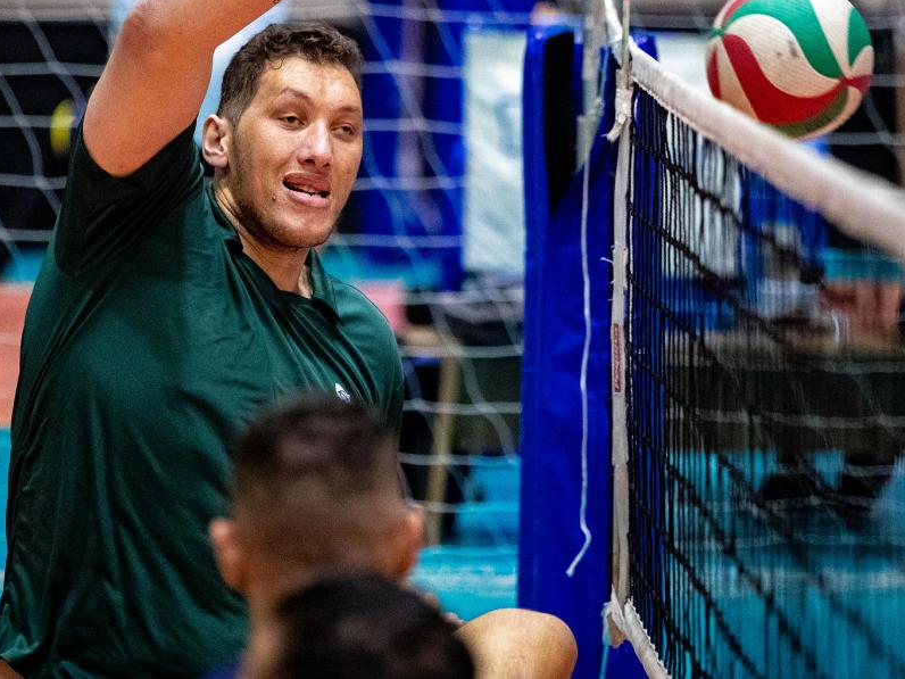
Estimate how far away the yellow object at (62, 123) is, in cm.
1485.2
